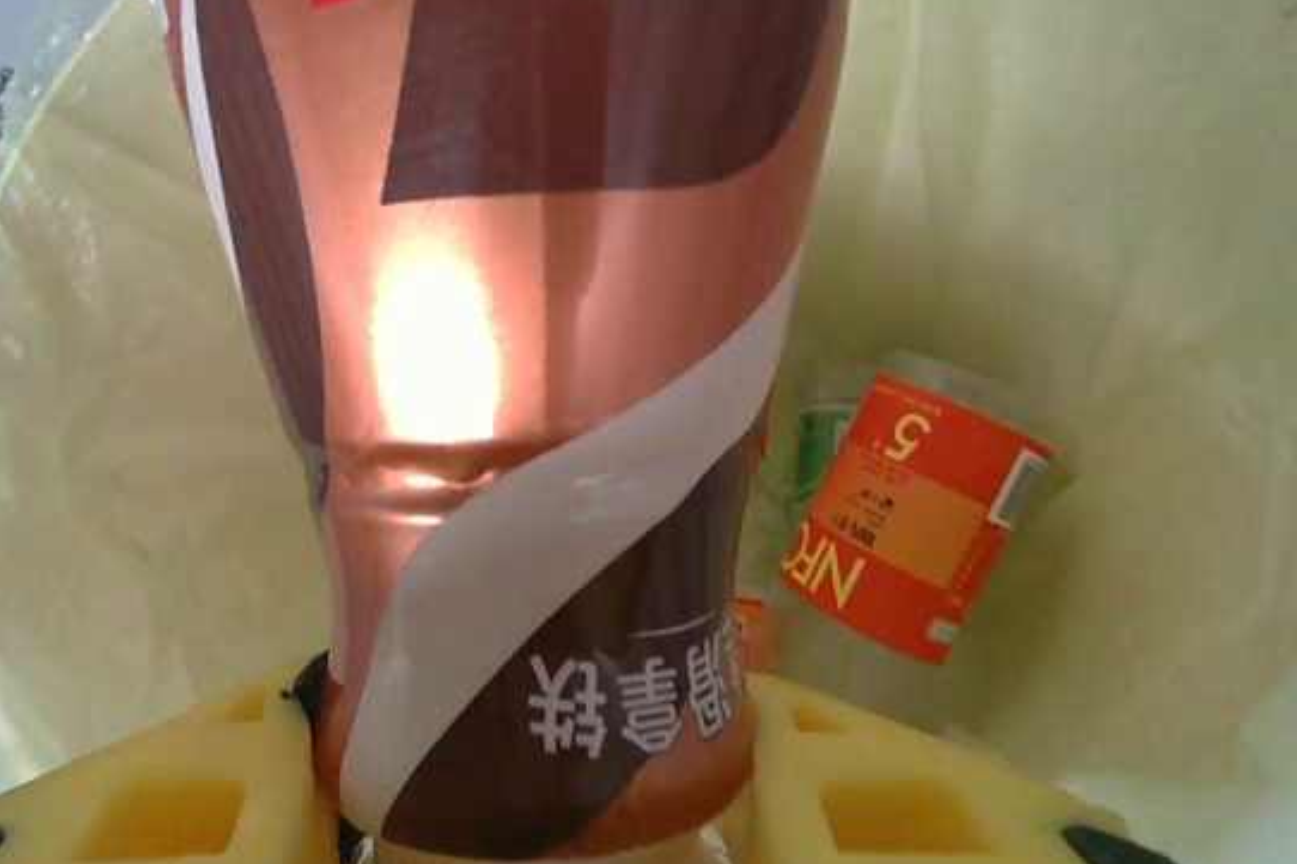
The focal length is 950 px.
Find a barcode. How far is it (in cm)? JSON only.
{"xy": [1027, 467], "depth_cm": 27.8}
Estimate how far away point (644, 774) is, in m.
0.067
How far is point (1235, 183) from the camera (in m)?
0.177
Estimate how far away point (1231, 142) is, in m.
0.177
